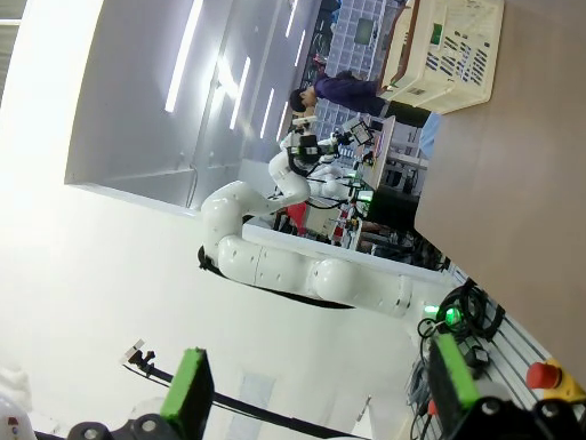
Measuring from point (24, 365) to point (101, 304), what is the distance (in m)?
0.881

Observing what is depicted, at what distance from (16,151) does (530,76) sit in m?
2.876

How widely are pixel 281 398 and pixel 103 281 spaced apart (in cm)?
114.1

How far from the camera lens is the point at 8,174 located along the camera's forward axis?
2288 mm

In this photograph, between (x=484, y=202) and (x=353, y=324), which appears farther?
(x=353, y=324)

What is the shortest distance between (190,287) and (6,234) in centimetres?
138.6

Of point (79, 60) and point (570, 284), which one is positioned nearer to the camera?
point (570, 284)

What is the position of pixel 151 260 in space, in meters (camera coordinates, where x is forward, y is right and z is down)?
(2.041, -0.726, 0.205)

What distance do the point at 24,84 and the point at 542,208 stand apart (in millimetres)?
3038

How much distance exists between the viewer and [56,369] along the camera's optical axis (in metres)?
2.193

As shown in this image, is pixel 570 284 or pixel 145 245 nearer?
pixel 570 284

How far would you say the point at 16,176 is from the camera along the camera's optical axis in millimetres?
2280

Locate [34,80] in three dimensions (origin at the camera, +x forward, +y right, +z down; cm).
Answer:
(235.8, -176.6, -96.7)

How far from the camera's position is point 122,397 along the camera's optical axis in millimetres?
2120

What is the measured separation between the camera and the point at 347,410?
1.905 meters

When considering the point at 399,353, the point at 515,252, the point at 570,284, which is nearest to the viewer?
the point at 570,284

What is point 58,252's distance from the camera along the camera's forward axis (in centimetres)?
215.6

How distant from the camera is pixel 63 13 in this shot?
234.7 centimetres

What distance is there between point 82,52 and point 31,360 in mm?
2055

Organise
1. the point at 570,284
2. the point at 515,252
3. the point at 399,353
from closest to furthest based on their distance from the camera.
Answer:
the point at 570,284 → the point at 515,252 → the point at 399,353

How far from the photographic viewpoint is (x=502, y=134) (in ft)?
2.475

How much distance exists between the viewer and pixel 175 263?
2.020 metres

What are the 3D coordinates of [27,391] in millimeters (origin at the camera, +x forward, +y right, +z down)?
(2233, -1782, 1162)
